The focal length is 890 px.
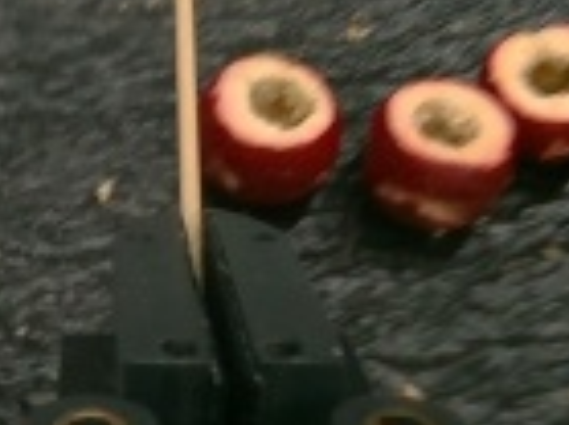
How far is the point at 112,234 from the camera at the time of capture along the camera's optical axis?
0.176 meters

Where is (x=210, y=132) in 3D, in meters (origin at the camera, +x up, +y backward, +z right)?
(0.016, -0.180, -0.015)

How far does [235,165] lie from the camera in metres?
0.179

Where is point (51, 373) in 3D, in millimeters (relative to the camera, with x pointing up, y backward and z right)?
(-29, -154, -42)

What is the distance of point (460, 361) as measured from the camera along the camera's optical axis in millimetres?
180

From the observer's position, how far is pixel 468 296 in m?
0.189

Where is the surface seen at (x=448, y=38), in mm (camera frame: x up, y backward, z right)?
(42, -228, 38)

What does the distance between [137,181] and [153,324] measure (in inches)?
4.15

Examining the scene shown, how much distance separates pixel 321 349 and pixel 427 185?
109 mm

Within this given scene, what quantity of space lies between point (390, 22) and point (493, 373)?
0.092 m

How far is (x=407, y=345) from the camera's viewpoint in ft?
0.588

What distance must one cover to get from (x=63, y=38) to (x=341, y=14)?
0.069 metres

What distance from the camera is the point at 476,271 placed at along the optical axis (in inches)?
7.62

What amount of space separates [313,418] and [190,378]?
1.1cm

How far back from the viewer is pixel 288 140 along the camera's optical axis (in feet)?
0.583

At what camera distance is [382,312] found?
182mm

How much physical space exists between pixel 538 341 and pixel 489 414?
21 millimetres

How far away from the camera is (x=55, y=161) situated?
7.15 inches
